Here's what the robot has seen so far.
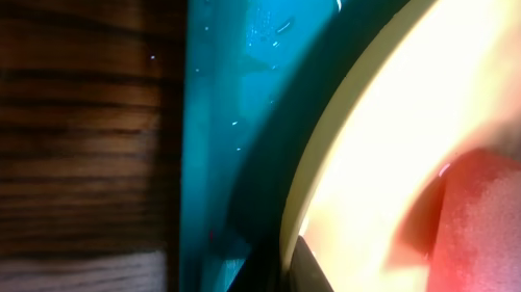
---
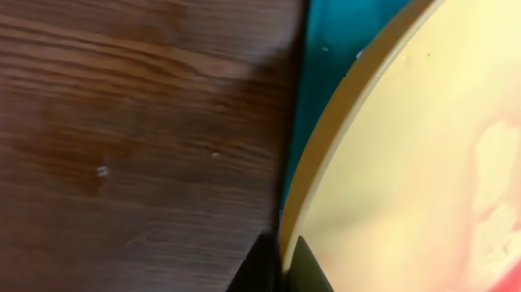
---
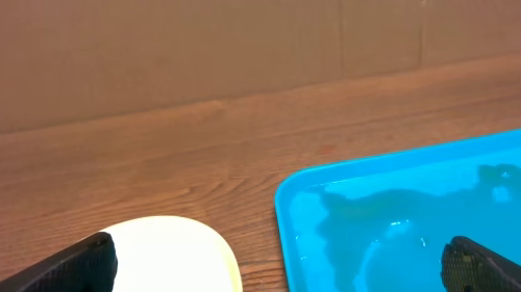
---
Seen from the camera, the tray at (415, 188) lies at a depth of 338 mm.
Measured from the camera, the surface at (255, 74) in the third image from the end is 82 mm away.
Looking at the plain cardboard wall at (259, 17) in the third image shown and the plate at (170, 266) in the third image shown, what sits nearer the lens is the plate.
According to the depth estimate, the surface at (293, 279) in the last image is 269 mm from the camera.
